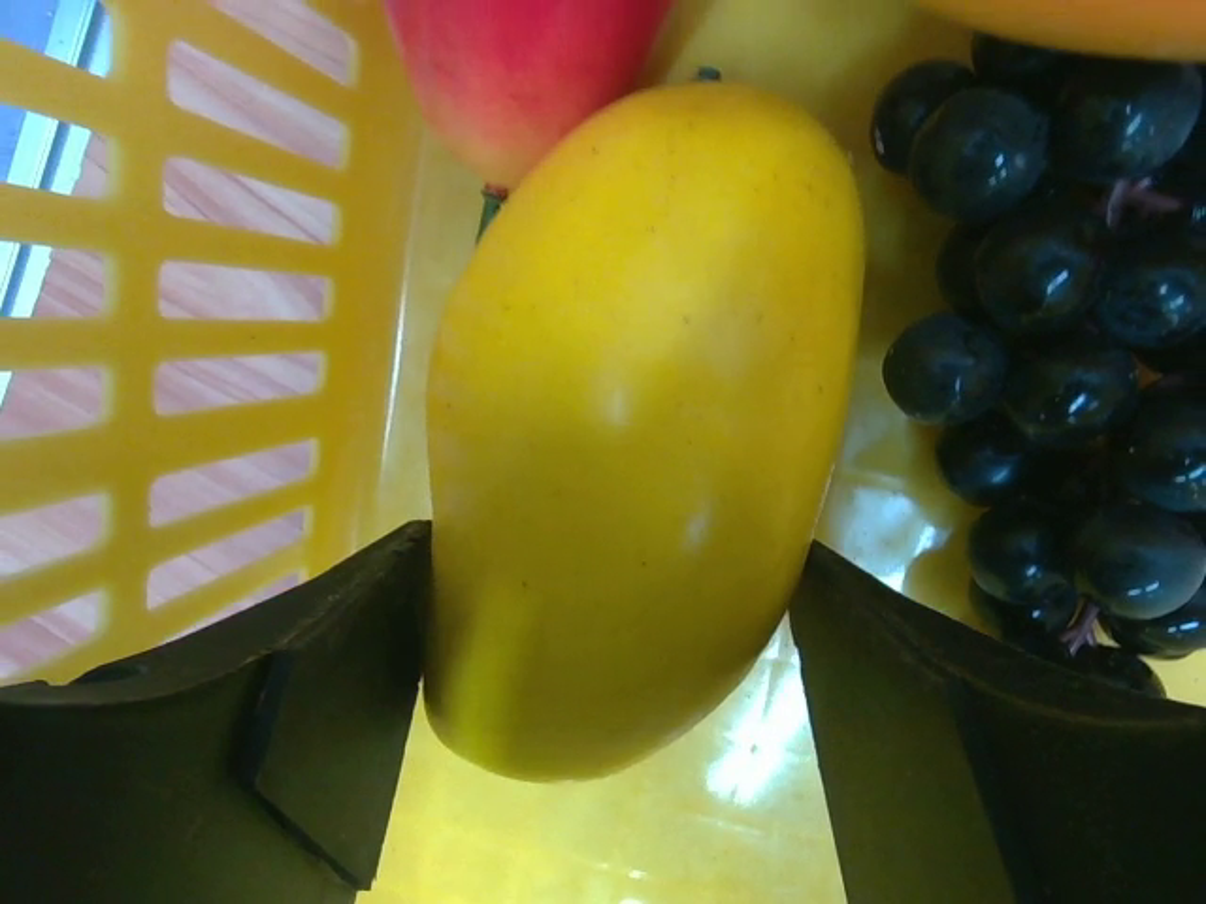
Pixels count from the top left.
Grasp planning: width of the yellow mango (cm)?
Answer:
6.4 cm.
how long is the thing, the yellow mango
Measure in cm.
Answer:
10.9 cm.
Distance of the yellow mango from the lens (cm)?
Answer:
9.7 cm.
